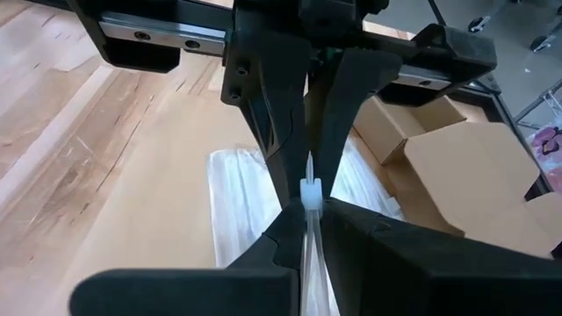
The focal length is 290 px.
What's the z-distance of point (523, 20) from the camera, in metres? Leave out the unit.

2.807

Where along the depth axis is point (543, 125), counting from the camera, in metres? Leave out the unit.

1.202

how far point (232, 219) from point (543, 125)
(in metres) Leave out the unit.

1.510

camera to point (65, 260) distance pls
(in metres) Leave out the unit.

0.213

